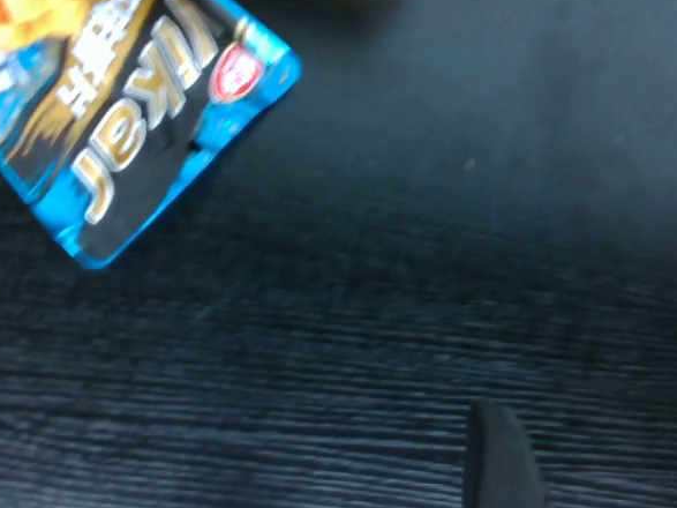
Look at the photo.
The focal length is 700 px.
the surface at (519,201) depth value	40.4 centimetres
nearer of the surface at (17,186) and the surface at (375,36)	the surface at (17,186)
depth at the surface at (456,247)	39.3 centimetres
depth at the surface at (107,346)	34.6 centimetres
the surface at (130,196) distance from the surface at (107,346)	8.1 centimetres
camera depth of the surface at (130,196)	31.5 centimetres
